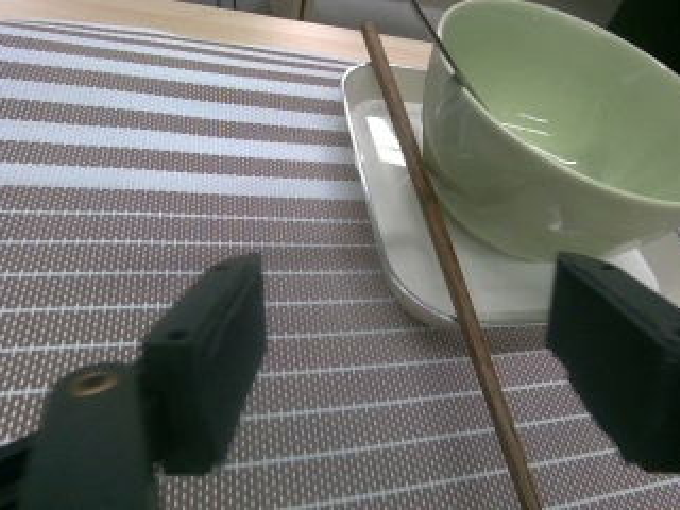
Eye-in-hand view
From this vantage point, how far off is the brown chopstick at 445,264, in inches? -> 6.3 inches
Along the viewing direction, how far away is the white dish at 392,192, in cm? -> 20.4 centimeters
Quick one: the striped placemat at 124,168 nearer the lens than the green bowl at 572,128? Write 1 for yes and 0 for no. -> 1
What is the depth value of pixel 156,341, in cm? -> 6.9 centimeters
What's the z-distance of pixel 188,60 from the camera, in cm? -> 23.3 centimeters
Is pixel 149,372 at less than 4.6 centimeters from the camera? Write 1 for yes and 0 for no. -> 0
